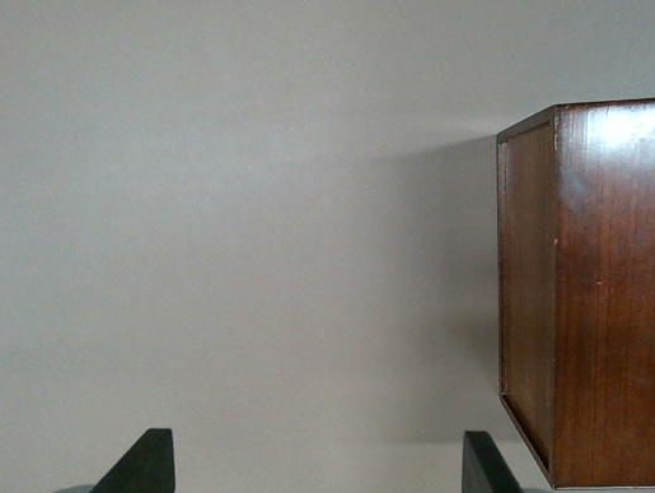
What distance separates the spot at 355,391 from the spot at 309,303? Use centimetres. Tell me briefly. -> The distance is about 13.6 cm.
Is the spot at 485,26 nearer than 40 cm to the camera or not? -> no
Between the spot at 438,353 and the spot at 43,321, what's the distance? Use centimetres. Tell me briefly. -> Somewhere around 55.0 cm.
What is the direct line distance between the spot at 230,3 and the spot at 373,251? Use centimetres. Tell me briefly. -> roughly 35.7 cm
Compute the depth of the spot at 355,391 in camera coordinates. Use centimetres. Tell me briefly. -> Maybe 66.3 cm.
